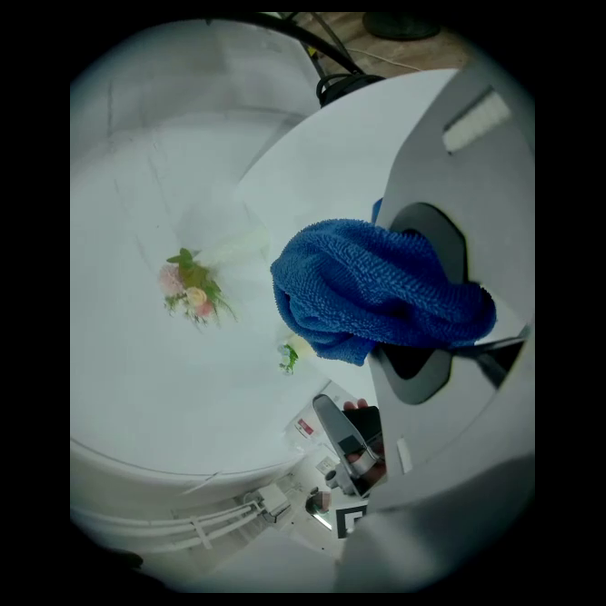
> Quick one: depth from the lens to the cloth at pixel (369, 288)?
5.8 cm.
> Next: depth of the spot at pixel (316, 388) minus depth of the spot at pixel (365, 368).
74.4 cm.
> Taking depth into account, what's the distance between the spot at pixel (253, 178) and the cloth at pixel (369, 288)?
37.9 cm.
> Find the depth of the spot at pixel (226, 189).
29.6 cm.
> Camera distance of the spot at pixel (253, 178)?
25.5 cm.
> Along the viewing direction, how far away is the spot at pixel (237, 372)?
52.3 cm.
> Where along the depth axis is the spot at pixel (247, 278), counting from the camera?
43.3 cm.
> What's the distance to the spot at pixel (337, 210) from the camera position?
18.7 cm.
